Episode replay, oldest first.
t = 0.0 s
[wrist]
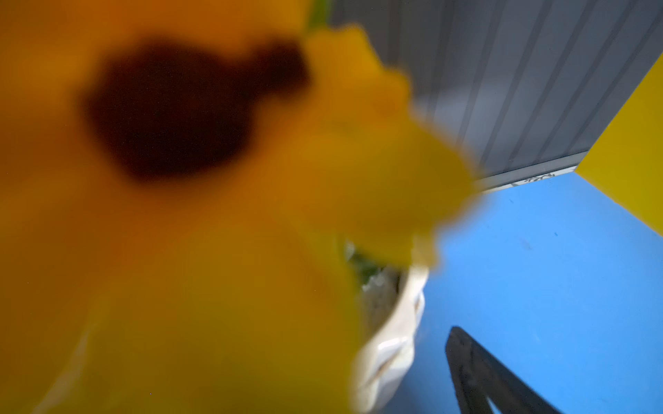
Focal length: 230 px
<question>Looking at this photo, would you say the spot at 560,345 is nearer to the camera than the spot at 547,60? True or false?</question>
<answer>True.</answer>
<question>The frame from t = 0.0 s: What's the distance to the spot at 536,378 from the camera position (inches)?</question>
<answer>4.4</answer>
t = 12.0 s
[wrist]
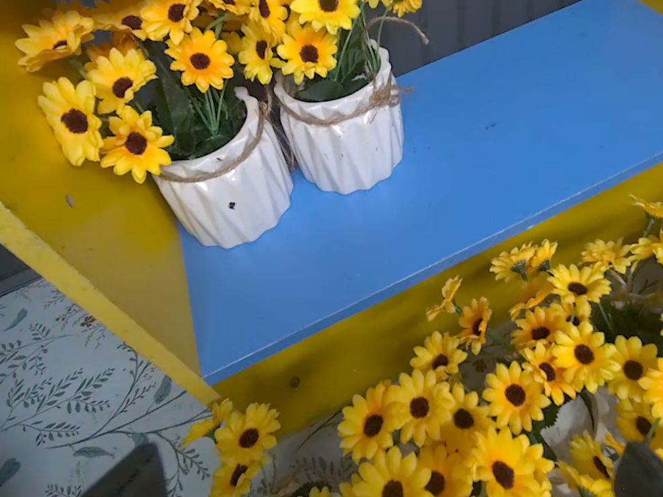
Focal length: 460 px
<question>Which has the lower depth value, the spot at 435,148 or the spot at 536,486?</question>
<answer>spot at 536,486</answer>
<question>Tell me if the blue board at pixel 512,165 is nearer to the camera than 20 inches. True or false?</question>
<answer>True.</answer>
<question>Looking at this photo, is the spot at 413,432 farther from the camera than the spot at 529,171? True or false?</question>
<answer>False.</answer>
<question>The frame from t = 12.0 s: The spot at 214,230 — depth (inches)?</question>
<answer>13.5</answer>
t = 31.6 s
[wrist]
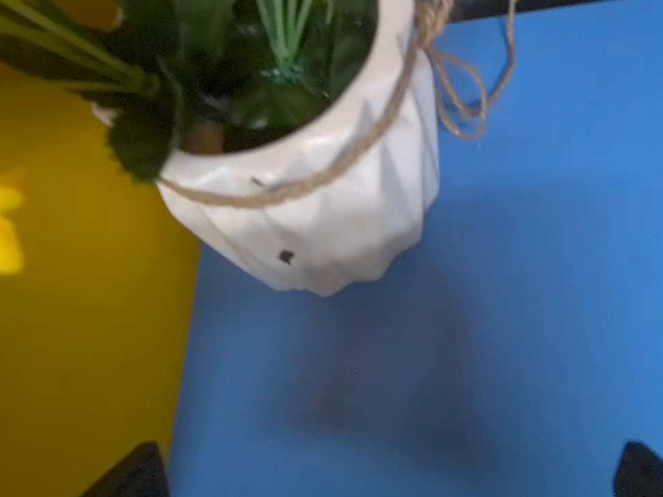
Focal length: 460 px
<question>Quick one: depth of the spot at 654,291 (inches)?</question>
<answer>5.4</answer>
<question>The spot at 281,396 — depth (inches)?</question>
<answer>6.4</answer>
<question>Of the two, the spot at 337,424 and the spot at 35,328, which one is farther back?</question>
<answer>spot at 337,424</answer>
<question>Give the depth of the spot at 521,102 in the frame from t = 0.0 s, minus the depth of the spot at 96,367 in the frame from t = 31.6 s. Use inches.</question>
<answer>6.6</answer>
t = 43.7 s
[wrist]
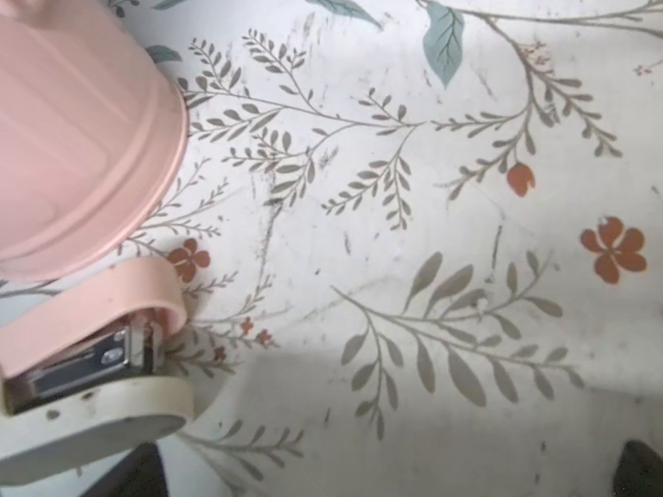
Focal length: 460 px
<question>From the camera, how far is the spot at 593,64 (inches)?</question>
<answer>5.3</answer>
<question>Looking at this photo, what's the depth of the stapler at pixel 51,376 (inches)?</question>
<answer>5.1</answer>
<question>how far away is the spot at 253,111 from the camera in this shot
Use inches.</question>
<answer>6.8</answer>
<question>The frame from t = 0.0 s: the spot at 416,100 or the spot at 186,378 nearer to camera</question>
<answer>spot at 186,378</answer>
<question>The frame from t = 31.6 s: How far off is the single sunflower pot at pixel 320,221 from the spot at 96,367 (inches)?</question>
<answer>2.9</answer>
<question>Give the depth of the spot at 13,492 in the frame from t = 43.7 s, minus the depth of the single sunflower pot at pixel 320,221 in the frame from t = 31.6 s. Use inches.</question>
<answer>1.0</answer>
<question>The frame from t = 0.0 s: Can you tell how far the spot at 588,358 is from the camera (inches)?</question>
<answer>4.5</answer>
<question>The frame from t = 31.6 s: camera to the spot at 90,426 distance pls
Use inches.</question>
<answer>5.4</answer>
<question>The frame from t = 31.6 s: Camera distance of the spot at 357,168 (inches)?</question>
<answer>4.3</answer>
